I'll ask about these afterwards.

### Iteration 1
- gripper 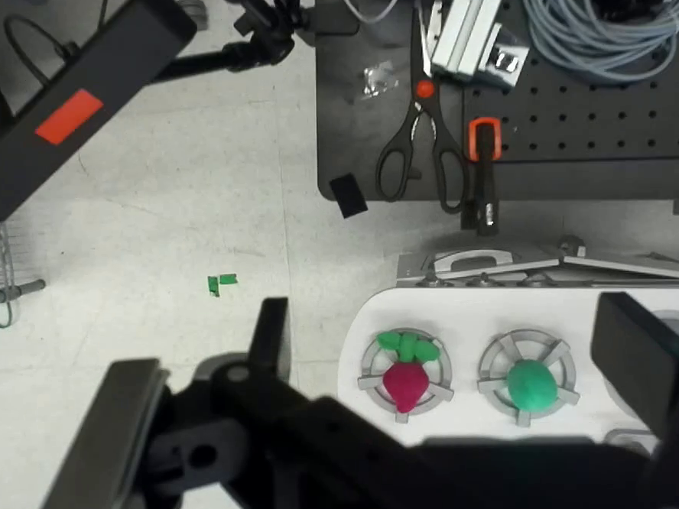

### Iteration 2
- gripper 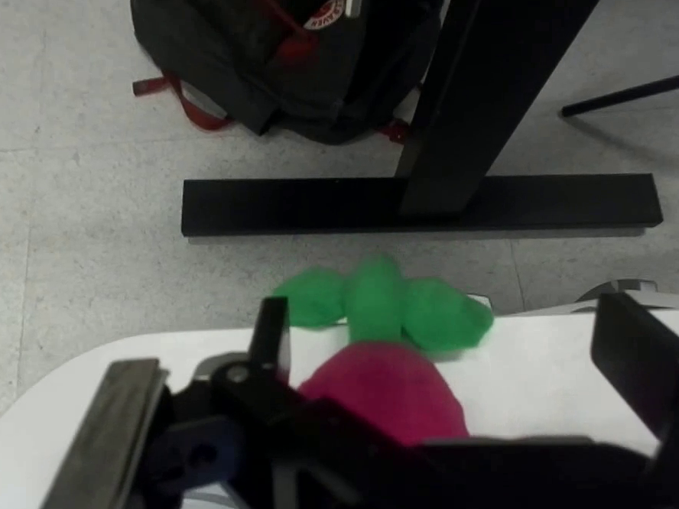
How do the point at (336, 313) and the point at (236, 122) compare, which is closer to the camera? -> point at (336, 313)
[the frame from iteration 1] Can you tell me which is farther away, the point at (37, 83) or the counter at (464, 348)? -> point at (37, 83)
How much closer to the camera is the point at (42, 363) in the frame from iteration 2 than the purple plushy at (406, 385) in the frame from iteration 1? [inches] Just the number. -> 4
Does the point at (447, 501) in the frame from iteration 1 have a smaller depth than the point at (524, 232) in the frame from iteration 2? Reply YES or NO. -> YES
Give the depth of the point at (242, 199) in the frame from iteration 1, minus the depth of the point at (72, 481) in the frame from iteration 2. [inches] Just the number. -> 49
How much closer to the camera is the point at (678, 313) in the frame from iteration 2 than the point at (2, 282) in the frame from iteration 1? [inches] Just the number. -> 47
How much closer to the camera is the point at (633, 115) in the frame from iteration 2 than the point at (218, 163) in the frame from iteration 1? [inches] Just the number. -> 19
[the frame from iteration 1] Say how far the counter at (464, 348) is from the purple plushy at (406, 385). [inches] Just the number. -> 4
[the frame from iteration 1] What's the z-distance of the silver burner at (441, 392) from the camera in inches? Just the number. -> 32
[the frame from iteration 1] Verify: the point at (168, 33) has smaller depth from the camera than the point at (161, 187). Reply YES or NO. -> YES
